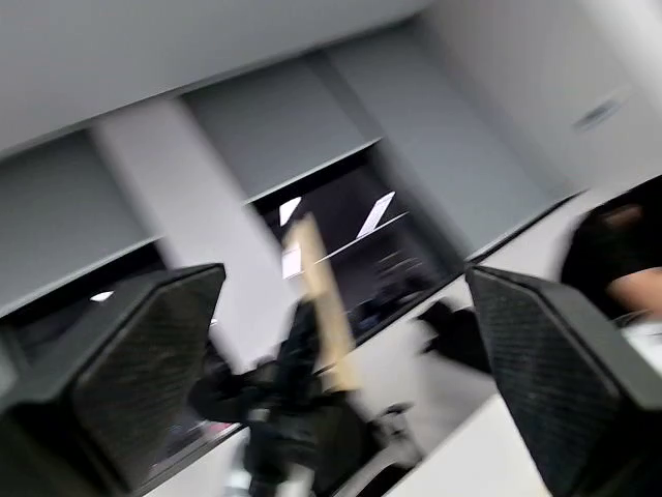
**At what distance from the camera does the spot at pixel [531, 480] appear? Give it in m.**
0.509

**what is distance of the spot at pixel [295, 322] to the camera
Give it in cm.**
29.8

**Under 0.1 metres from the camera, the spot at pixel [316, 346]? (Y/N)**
N

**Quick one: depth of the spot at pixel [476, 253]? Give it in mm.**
2217

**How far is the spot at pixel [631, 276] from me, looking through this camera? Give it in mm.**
755

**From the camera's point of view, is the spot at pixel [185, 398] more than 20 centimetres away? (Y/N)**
N

